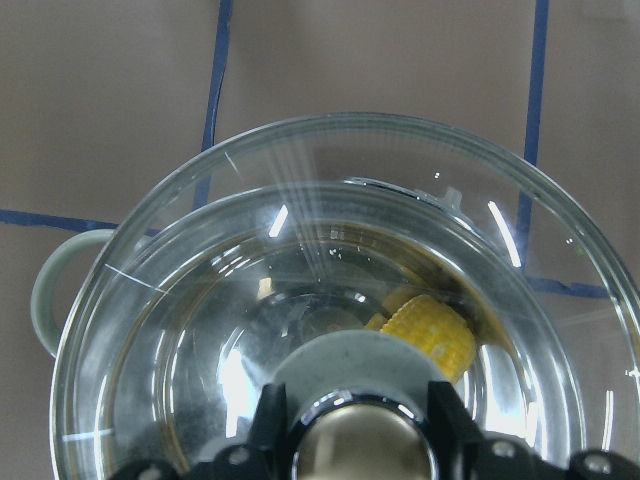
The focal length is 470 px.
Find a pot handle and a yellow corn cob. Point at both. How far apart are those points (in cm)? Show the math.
Pot handle: pixel (45, 327), depth ≈ 22.3 cm
Yellow corn cob: pixel (425, 322), depth ≈ 25.5 cm
Gap in the image plane ≈ 19.0 cm
Depth gap = 25.5 - 22.3 = 3.2 cm
Distance = √(gap in the image plane² + depth gap²) = √(19.0² + 3.2²) = 19.3 cm
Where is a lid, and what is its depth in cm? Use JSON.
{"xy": [307, 229], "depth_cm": 23.4}
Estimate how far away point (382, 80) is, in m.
0.351
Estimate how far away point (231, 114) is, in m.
0.350
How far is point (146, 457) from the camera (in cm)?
22.3
